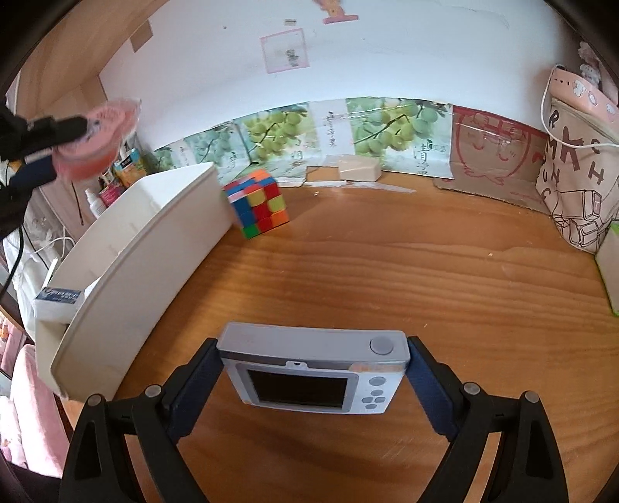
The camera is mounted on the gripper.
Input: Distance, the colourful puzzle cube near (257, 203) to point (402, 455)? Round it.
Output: 25 cm
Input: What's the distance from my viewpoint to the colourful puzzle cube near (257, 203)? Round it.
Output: 24 cm
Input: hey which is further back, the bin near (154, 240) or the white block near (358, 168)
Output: The white block
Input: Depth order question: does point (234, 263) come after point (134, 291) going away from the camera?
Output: Yes
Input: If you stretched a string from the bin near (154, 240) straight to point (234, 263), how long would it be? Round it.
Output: 9 cm
